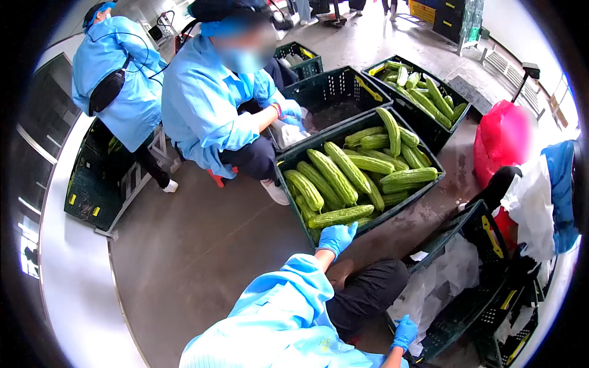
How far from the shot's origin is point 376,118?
0.757 meters

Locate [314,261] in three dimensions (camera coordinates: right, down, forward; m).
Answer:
(0.035, 0.174, 0.410)

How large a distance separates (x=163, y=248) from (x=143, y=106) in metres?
0.964

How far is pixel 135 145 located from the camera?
2.802 ft

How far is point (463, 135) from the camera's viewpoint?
2.941ft

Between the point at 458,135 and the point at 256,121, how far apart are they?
1269 millimetres

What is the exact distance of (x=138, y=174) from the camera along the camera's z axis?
1258 millimetres

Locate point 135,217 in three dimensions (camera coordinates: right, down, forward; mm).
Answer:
(-1500, 285, 1234)

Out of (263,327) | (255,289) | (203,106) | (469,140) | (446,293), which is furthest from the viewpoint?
(469,140)

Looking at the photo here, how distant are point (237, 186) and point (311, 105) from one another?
0.664 m

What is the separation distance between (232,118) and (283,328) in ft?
1.803

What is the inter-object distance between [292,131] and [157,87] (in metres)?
0.857

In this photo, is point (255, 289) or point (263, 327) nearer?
point (263, 327)

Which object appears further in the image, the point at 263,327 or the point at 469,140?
the point at 469,140

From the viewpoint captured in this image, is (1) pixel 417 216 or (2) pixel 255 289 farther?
(1) pixel 417 216

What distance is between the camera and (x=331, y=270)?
75.7 cm

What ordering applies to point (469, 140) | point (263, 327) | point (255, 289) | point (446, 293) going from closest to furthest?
point (263, 327) < point (255, 289) < point (446, 293) < point (469, 140)

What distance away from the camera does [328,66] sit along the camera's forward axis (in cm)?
138.7

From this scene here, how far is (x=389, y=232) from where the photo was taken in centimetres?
81.2

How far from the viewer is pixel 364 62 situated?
1.355 metres

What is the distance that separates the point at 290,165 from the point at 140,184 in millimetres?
1395

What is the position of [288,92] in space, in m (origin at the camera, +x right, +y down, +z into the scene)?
(-0.060, -0.524, 0.964)

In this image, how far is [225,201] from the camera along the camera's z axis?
1.079 meters
